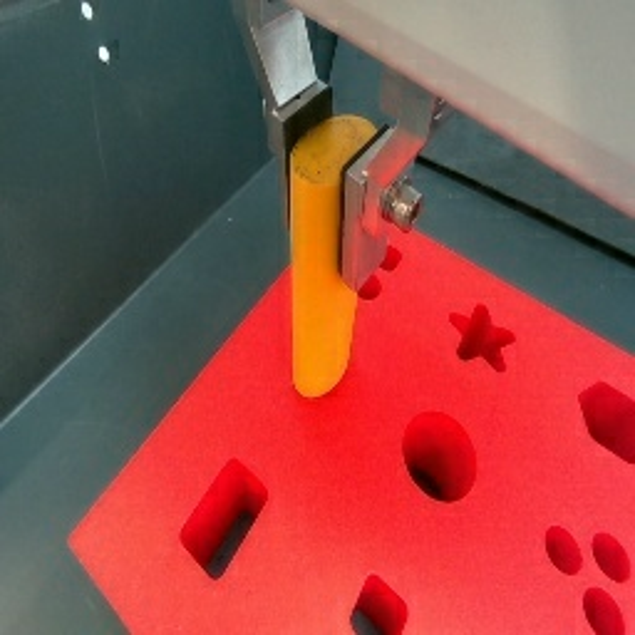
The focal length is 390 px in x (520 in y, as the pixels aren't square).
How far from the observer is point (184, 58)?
293 millimetres

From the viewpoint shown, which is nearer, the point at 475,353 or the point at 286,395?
the point at 286,395

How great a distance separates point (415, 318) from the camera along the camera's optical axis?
22.7cm

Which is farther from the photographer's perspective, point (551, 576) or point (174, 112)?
point (174, 112)

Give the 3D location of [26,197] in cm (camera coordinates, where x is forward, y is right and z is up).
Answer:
(22.9, -17.0, 5.4)

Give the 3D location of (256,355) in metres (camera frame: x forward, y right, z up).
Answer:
(0.211, -0.029, -0.016)

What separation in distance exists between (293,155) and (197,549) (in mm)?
142

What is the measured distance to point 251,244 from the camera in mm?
328

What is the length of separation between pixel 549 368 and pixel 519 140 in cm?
17.7

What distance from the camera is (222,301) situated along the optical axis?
0.296 meters

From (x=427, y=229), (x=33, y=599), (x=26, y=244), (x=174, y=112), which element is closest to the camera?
(x=33, y=599)

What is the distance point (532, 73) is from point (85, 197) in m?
0.270

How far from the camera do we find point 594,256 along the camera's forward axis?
332 millimetres

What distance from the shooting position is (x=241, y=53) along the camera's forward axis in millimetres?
333

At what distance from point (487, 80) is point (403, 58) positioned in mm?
17

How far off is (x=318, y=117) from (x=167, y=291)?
0.205m

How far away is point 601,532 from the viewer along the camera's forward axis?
6.60 inches

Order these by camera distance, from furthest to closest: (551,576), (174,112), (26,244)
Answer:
(174,112), (26,244), (551,576)

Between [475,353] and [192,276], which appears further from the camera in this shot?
[192,276]

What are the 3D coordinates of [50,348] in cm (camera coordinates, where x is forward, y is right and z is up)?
(25.6, -17.3, -1.6)

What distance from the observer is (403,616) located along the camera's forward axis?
15.4cm

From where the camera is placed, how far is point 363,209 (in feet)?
0.381
